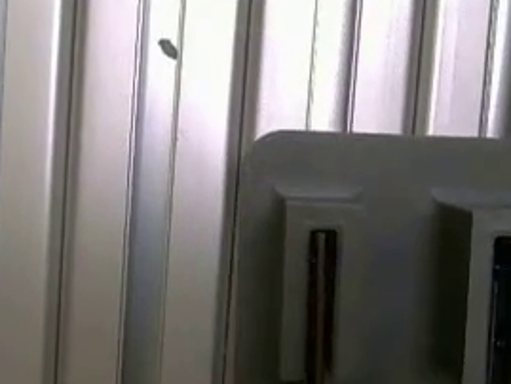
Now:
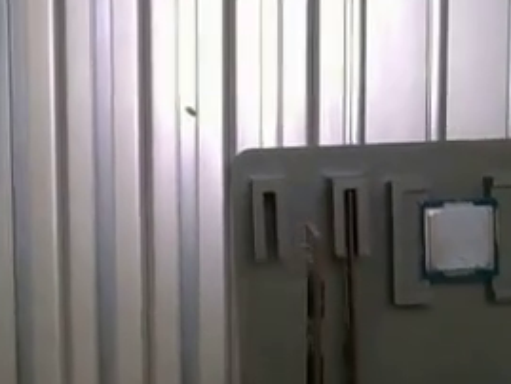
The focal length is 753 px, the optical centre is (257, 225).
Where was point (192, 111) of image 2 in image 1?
[171, 50]
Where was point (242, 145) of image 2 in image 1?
[267, 123]
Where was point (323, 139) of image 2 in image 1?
[435, 123]
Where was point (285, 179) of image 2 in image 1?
[356, 199]
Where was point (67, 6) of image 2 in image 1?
out of view
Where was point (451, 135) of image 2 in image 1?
out of view
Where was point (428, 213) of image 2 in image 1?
out of view
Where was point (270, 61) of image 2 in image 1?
out of view
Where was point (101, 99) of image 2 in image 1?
out of view
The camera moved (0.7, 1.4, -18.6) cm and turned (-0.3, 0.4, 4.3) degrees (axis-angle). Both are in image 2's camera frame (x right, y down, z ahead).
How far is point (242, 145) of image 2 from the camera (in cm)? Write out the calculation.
Same point in image 1: (267, 123)
Lens distortion: small
Corrected for the turn = (267, 123) rotated by (0.3, -0.4, -4.3) degrees = (254, 119)
Shift in y = 119 - 145 = -26 px
Pixels from centre = 119 - 225 = -106 px
Depth = (focal length * move down - pixels from centre * move ahead) / shift = (753 * 1.4 - (-106) * (-18.6)) / (-26) = (1054.2 - 1971.6) / (-26) = -917.4 / (-26) = 35.3 cm
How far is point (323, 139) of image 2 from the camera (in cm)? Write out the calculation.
Same point in image 1: (435, 123)
Lens distortion: small
Corrected for the turn = (435, 123) rotated by (0.3, -0.4, -4.3) degrees = (421, 106)
Shift in x = 421 - 323 = 98 px
Pixels from centre = 421 - 257 = 164 px
Depth = (focal length * move right - pixels from centre * move ahead) / shift = (753 * 0.7 - 164 * (-18.6)) / 98 = (527.1 - (-3050.4)) / 98 = 3577.5 / 98 = 36.5 cm
